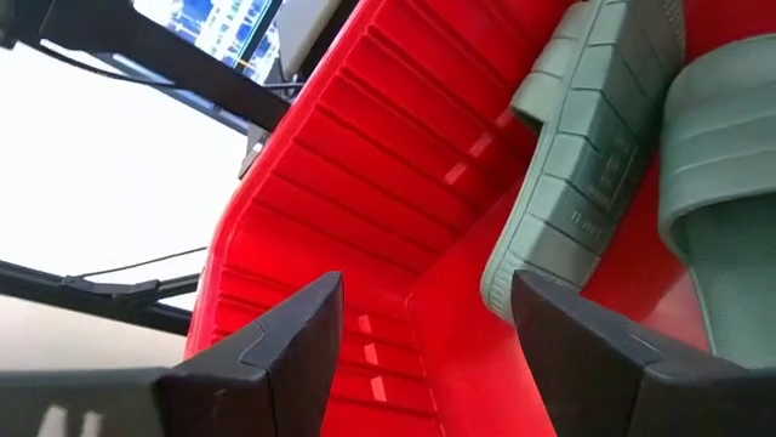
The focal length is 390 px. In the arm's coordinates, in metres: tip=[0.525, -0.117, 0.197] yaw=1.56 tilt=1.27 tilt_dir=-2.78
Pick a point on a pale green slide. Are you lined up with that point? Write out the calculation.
Pale green slide: at (599, 111)
Spot straight below the gripper: (694, 417)
Error right in the image ≈ 0.046 m, ignoring height (the point only appears left of the landing spot because of the viewpoint)
Error up in the image ≈ 0.135 m
Image right, in the arm's axes = (cos(yaw), sin(yaw)) = (cos(1.56), sin(1.56)) = (0.011, 1.000)
Image up, in the arm's axes = (-sin(yaw), cos(yaw)) = (-1.000, 0.011)
Move = error right * image right + error up * image up = 0.046 * (0.011, 1.000) + 0.135 * (-1.000, 0.011) = (-0.134, 0.047) m
Goal = tip + move = (0.525, -0.117) + (-0.134, 0.047) = (0.391, -0.070) m
Length of the move = sqrt((-0.134)^2 + 0.047^2) = 0.142 m
Lined up (within 0.02 m)? 0.142 >= 0.02, so no
